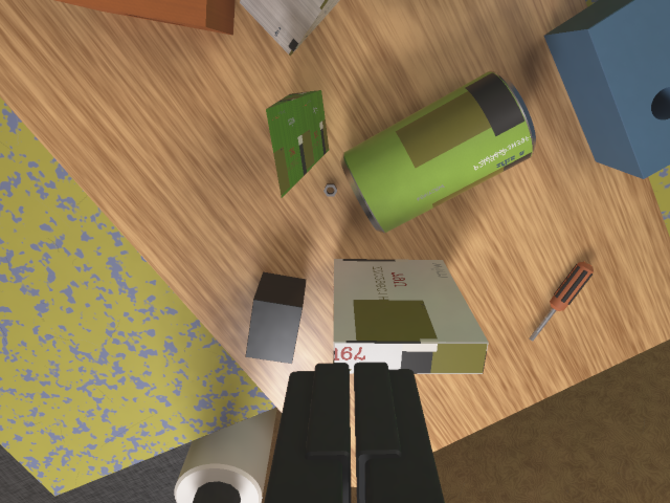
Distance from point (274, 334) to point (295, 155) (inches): 6.1 in
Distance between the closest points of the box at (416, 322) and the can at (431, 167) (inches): 1.5 in
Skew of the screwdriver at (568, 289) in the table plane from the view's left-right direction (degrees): 64°
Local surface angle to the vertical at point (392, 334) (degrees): 0°
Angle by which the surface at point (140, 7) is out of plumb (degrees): 89°
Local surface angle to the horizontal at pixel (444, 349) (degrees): 1°
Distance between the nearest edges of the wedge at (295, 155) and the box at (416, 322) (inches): 3.6 in
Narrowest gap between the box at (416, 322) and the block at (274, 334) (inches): 0.9 in
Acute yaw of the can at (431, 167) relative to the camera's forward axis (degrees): 61°
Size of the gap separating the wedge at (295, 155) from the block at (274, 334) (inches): 4.2 in
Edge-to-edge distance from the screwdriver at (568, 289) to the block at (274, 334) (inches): 8.3 in
